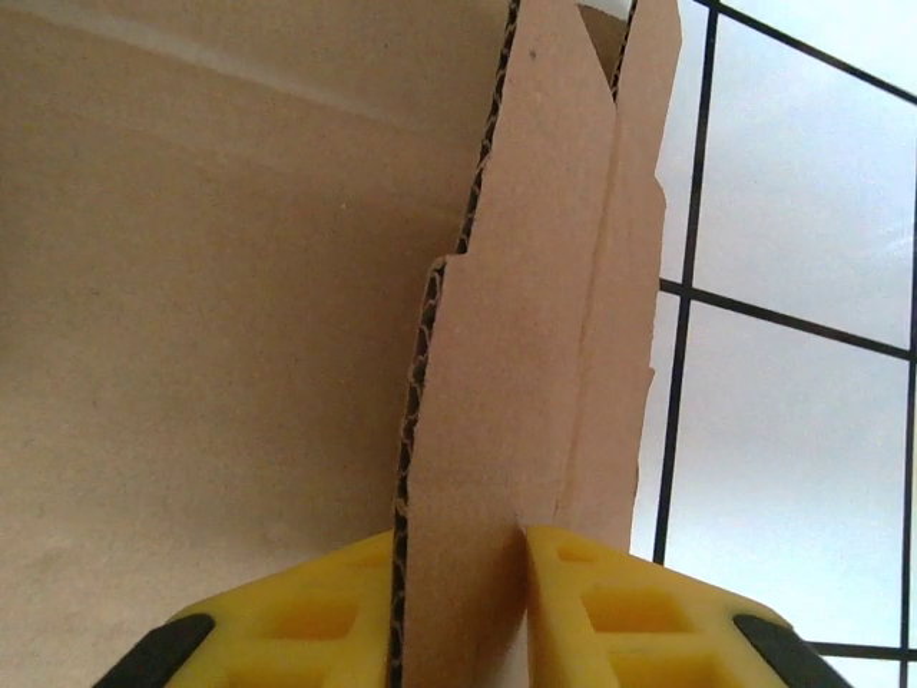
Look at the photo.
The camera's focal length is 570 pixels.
### How far is the carton at pixel x=237, y=179 from where the fingertips are (centimeters)?
10.0

### How far is the pinched cardboard ridge at pixel x=403, y=565 from where the fingertips are (centimeters)?
3.3

